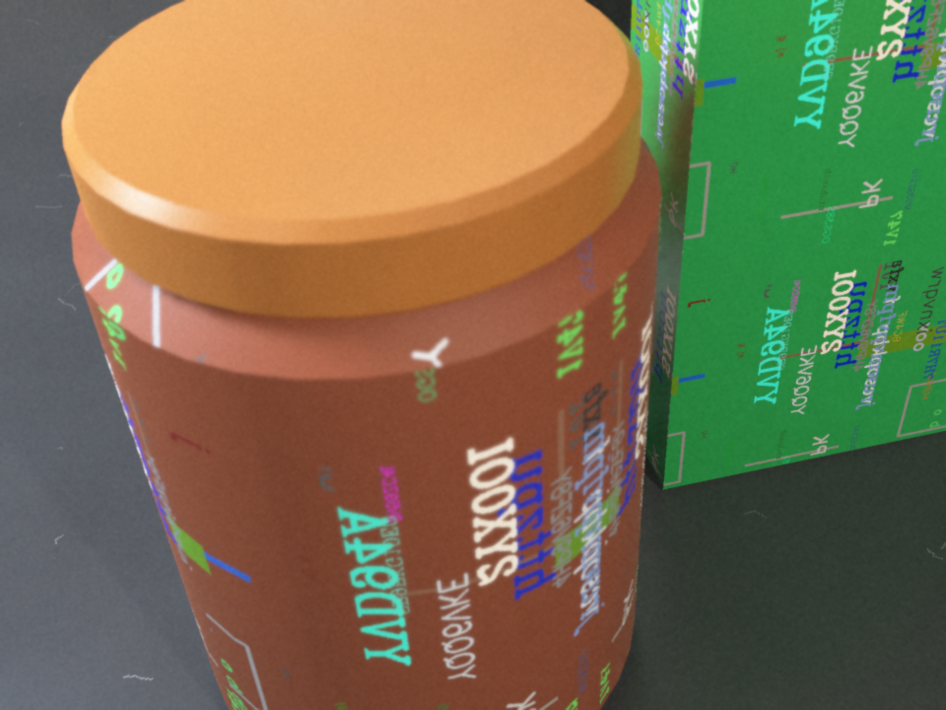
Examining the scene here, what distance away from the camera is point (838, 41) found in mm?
204

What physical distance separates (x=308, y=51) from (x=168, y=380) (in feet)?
0.173

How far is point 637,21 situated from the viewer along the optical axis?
228mm

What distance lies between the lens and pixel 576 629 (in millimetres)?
196

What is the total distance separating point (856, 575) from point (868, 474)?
31mm

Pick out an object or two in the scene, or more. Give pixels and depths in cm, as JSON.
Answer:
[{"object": "jar", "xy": [381, 337], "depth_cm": 14.4}]

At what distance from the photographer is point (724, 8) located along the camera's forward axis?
195 millimetres

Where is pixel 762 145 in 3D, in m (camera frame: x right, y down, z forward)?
(0.054, -0.039, 0.215)

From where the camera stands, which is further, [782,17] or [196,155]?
[782,17]

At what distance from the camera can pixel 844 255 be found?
237 mm

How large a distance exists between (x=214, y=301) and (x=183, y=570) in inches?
2.80

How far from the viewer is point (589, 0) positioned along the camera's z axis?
0.339 meters

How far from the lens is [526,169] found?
0.141 metres

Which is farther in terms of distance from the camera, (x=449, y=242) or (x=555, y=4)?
(x=555, y=4)

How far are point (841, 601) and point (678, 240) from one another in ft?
0.282

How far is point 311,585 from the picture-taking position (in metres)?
0.172

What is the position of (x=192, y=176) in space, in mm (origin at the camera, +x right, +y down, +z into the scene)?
(-35, -22, 143)

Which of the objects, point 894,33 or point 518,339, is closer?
point 518,339
